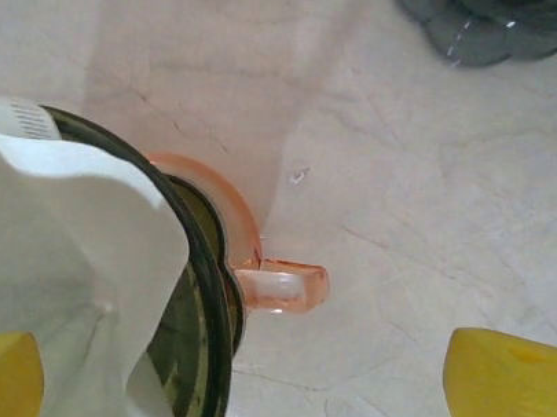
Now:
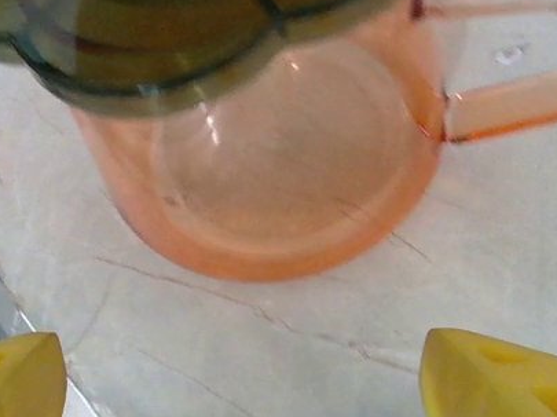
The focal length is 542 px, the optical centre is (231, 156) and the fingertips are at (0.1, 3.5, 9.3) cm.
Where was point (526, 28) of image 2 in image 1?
[306, 155]
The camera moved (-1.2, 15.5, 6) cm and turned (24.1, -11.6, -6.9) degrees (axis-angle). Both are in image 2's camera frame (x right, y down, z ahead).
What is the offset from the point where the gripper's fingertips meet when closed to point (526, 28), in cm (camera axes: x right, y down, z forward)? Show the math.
Match in image 1: (306, 155)
Lens distortion: small
Corrected for the turn = (306, 155) rotated by (-24.1, 11.6, 6.9) degrees = (422, 423)
Disparity in y = 423 - 28 = 395 px
Pixels from centre = 423 - 156 = 267 px
Depth = (focal length × move down - pixels from centre × move ahead) / disparity = (542 × 15.5 - 267 × 6) / 395 = (8401 - 1602) / 395 = 6799 / 395 = 17.2 cm
Right of the camera = (x - centre x) × depth / focal length = (526 - 231) × 17.2 / 542 = 9.4 cm
Down from the camera = (y - centre y) × depth / focal length = (28 - 156) × 17.2 / 542 = -4.1 cm
From the fingertips = (right, down, depth) - fingertips = (9.4, -4.1, 17.2) - (0.1, 3.5, 9.3) = (9.3, -7.6, 7.9) cm
Between the fingers? no
